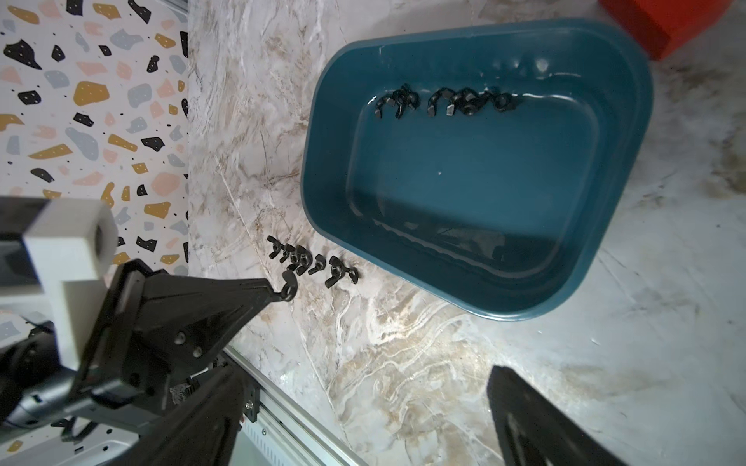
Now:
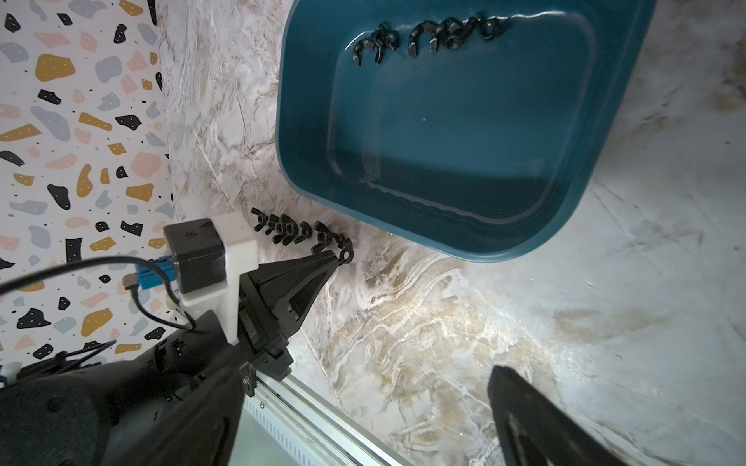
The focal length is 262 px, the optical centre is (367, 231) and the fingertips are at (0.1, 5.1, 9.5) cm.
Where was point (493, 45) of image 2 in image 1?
[505, 116]
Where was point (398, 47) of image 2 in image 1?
[418, 106]
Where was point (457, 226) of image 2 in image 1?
[468, 276]
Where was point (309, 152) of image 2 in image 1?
[329, 193]
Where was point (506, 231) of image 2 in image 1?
[514, 285]
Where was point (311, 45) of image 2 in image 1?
[338, 97]
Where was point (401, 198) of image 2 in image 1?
[415, 243]
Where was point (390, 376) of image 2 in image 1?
[397, 413]
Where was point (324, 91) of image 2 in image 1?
[347, 137]
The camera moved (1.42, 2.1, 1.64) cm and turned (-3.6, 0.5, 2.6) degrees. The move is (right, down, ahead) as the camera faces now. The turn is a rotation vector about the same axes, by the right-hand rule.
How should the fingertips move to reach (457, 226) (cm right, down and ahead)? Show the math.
Same point in image 1: (468, 276)
Lens distortion: small, but non-square pixels can throw off triangulation
Estimated depth ~ 19.4 cm
Right of the camera = (x - centre x) * depth / focal length = (457 - 367) * 19.4 / 262 = 6.7 cm
Down from the camera = (y - centre y) * depth / focal length = (226 - 231) * 19.4 / 262 = -0.4 cm
Offset = (right, down, depth) - fingertips = (6.7, -0.4, 19.4) - (0.1, 5.1, 9.5) = (6.6, -5.5, 9.9) cm
Between the fingers? no
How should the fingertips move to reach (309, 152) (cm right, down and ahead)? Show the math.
Same point in image 1: (329, 193)
Lens distortion: small, but non-square pixels can throw off triangulation
Estimated depth ~ 27.6 cm
Right of the camera ~ -6.1 cm
Down from the camera ~ -7.7 cm
Offset = (right, down, depth) - fingertips = (-6.1, -7.7, 27.6) - (0.1, 5.1, 9.5) = (-6.2, -12.8, 18.1) cm
Between the fingers? no
